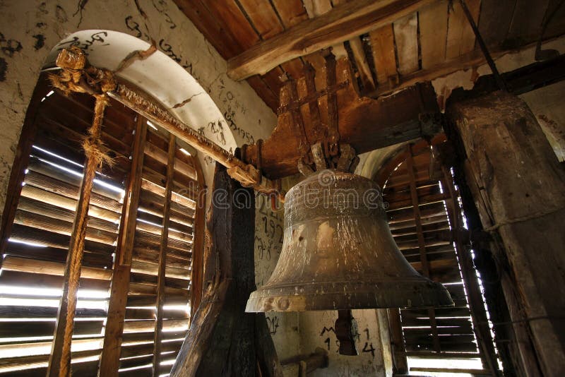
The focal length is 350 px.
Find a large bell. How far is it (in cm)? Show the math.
Pixel: (341, 253)
Edge pixels: (284, 225), (451, 304)
Size in pixels = sqrt((451 - 284)^2 + (304 - 225)^2) = 185 px
True size: about 72.6 cm
Depth = focal length * true size / size in pixels = 350 * 72.6 / 185 = 137.4 cm
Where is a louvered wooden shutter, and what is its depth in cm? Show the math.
Pixel: (437, 260)
Edge pixels: (409, 157), (447, 356)
Size in pixels = sqrt((447 - 409)^2 + (356 - 157)^2) = 203 px
True size: about 188.6 cm
Depth = focal length * true size / size in pixels = 350 * 188.6 / 203 = 325.2 cm
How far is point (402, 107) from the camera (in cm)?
160.4
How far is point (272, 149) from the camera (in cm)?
189.7
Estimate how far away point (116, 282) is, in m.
2.131
